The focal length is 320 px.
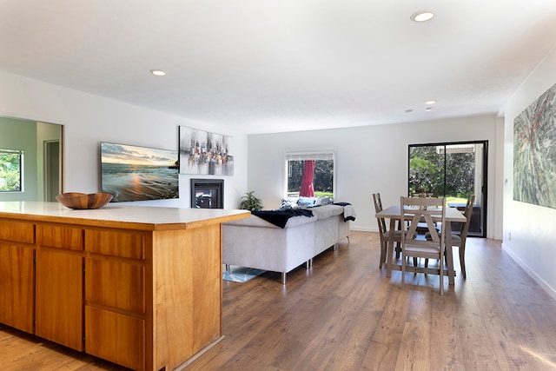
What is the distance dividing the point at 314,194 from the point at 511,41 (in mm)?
5440

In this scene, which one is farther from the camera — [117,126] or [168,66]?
[117,126]

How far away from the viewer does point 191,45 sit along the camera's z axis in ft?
10.0

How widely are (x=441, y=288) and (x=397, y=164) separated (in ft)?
14.0

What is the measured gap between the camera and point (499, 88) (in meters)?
4.37

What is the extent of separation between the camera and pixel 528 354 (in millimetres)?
2070

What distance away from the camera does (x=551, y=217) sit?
3.14 meters

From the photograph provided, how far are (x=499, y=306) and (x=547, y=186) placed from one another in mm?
1289

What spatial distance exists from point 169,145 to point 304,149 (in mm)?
3312

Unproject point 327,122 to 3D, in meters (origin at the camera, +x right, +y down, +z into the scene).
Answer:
(1.08, -1.36, 6.95)

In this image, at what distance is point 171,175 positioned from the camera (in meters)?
6.18

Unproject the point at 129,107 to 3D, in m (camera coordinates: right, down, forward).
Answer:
(-2.50, -1.32, 5.41)

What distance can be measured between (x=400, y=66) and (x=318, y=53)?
1010 millimetres

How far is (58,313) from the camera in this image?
206 centimetres

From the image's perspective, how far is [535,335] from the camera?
7.64 feet

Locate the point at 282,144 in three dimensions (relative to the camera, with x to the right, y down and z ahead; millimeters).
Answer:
(124, -1061, 8312)

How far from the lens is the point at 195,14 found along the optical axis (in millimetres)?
2482

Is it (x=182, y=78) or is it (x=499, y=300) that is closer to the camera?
(x=499, y=300)

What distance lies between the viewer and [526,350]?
2115mm

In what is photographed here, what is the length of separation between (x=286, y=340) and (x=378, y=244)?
3.89 metres

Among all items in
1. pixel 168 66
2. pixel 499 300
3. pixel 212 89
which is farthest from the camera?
pixel 212 89

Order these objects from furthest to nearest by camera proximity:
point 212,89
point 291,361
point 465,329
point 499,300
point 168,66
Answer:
point 212,89, point 168,66, point 499,300, point 465,329, point 291,361

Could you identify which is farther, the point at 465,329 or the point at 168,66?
the point at 168,66
